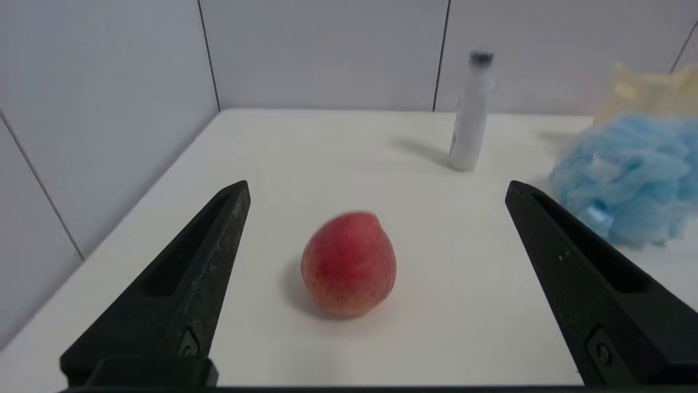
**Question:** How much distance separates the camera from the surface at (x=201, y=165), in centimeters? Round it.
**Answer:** 48 cm

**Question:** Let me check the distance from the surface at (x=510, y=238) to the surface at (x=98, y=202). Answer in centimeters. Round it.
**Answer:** 42 cm

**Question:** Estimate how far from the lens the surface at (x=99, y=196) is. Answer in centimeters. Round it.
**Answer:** 35 cm

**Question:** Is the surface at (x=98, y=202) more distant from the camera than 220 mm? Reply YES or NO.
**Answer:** YES

